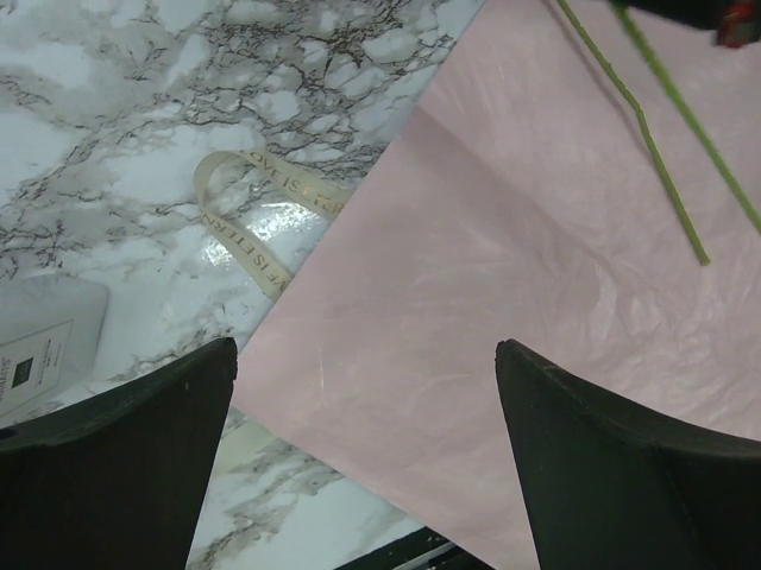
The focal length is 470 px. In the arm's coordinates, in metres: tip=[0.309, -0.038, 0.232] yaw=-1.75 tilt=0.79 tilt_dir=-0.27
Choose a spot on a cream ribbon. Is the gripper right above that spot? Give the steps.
Cream ribbon: at (313, 192)
Spot straight below the gripper: (350, 292)
Gap right in the image ≈ -0.027 m
Gap up in the image ≈ 0.074 m
Image right, in the arm's axes = (cos(yaw), sin(yaw)) = (cos(-1.75), sin(-1.75)) = (-0.178, -0.984)
Image up, in the arm's axes = (-sin(yaw), cos(yaw)) = (0.984, -0.178)
Move = gap right × image right + gap up × image up = -0.027 × (-0.178, -0.984) + 0.074 × (0.984, -0.178) = (0.078, 0.013) m
New position = tip + move = (0.309, -0.038) + (0.078, 0.013) = (0.387, -0.025) m
Distance to move = √(0.078² + 0.013²) = 0.079 m
Lined up (within 0.02 m)? 0.079 ≥ 0.02, so no
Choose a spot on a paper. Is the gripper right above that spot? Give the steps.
Paper: at (514, 216)
Spot straight below the gripper: (350, 292)
Gap right in the image ≈ 0.128 m
Gap up in the image ≈ 0.057 m
Image right, in the arm's axes = (cos(yaw), sin(yaw)) = (cos(-1.75), sin(-1.75)) = (-0.178, -0.984)
Image up, in the arm's axes = (-sin(yaw), cos(yaw)) = (0.984, -0.178)
Move = gap right × image right + gap up × image up = 0.128 × (-0.178, -0.984) + 0.057 × (0.984, -0.178) = (0.033, -0.136) m
New position = tip + move = (0.309, -0.038) + (0.033, -0.136) = (0.342, -0.174) m
Distance to move = √(0.033² + (-0.136)²) = 0.140 m
Lined up (within 0.02 m)? 0.140 ≥ 0.02, so no
